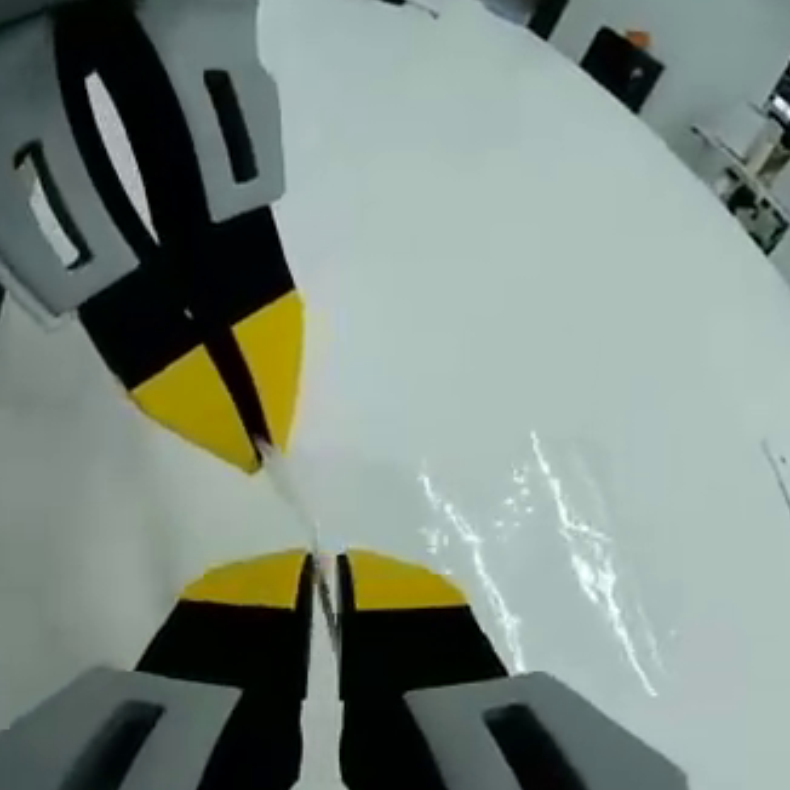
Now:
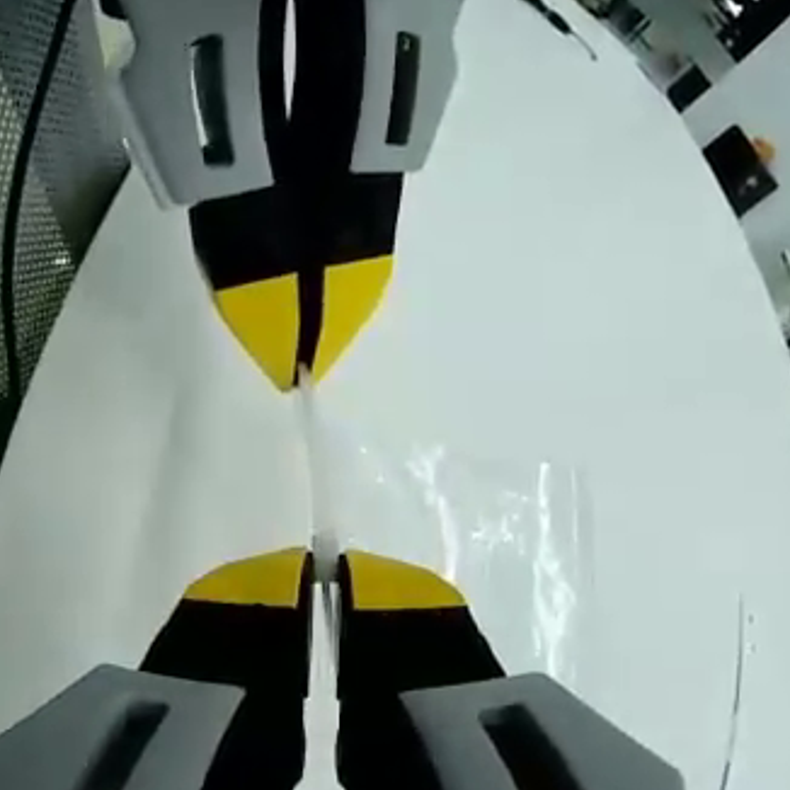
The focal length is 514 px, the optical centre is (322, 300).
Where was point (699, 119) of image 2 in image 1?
[567, 37]
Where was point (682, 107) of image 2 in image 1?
[547, 33]
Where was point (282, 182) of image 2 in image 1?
moved
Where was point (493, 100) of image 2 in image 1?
[341, 94]
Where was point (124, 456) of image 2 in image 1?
[77, 517]
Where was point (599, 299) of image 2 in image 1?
[502, 231]
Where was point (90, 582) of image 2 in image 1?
[82, 637]
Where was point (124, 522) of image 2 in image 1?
[94, 574]
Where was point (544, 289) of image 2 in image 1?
[439, 243]
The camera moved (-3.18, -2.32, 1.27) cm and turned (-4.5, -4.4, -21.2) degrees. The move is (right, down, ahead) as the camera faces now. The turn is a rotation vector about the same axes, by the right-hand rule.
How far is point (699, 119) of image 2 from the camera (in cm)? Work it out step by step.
Match in image 1: (567, 37)
Lens distortion: too large to triangulate
Depth ≈ 179.8 cm
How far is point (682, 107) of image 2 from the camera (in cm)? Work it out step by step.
Match in image 1: (547, 33)
Lens distortion: too large to triangulate
Depth ≈ 191.7 cm
